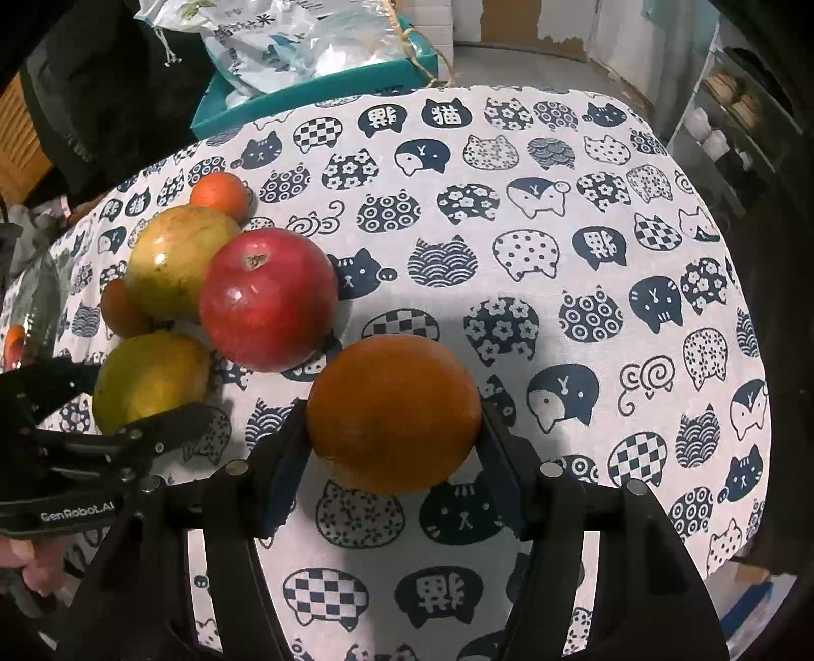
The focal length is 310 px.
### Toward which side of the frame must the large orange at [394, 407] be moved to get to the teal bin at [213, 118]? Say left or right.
left

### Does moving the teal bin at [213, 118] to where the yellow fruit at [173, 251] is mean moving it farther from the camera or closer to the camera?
closer

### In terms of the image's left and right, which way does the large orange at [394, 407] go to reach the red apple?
left

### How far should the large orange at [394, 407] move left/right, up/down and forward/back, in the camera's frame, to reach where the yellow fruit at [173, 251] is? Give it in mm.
left: 118 millimetres; up: 64 millimetres; forward: 46 millimetres

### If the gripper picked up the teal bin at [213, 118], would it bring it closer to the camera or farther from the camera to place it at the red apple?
closer

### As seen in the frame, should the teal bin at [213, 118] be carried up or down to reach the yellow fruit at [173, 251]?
down

